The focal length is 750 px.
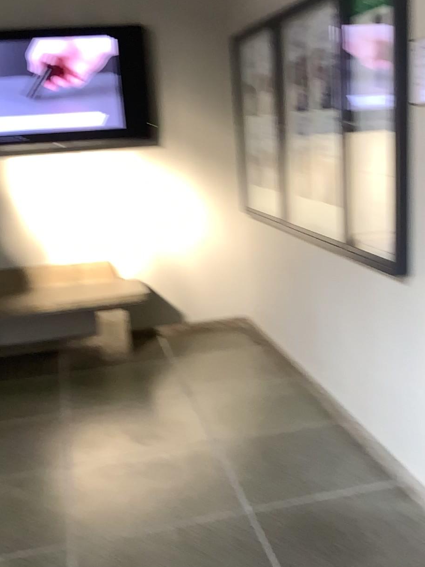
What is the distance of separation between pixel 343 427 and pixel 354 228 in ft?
3.33

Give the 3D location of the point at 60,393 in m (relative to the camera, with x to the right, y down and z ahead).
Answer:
(-0.90, 0.65, 4.44)

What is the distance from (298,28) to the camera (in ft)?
12.3

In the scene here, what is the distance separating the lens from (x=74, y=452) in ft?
11.8

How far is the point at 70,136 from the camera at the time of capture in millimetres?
5011

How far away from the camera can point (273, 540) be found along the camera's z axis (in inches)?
106

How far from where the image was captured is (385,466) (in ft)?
10.4

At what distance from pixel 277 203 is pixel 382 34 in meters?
1.69

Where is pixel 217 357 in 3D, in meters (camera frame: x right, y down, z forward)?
(0.03, 0.48, 4.83)

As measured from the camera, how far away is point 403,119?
2734mm

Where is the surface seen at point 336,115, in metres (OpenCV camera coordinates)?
(0.55, -0.74, 3.32)

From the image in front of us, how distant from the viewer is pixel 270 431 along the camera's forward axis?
367 centimetres

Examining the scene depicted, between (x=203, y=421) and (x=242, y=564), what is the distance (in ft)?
4.40

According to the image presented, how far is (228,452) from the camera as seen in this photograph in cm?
347

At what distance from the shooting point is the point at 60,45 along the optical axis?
4909 millimetres
